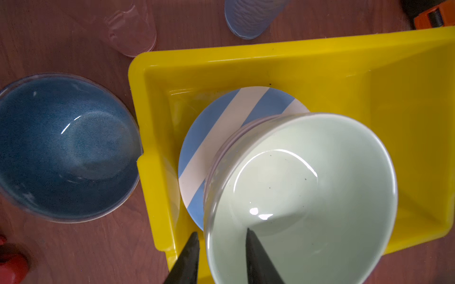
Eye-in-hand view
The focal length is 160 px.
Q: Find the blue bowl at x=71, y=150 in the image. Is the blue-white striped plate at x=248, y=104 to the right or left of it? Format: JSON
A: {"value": "right"}
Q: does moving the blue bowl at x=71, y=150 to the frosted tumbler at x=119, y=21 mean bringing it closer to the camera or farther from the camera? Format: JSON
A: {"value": "closer"}
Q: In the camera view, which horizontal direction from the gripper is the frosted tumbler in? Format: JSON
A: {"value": "left"}
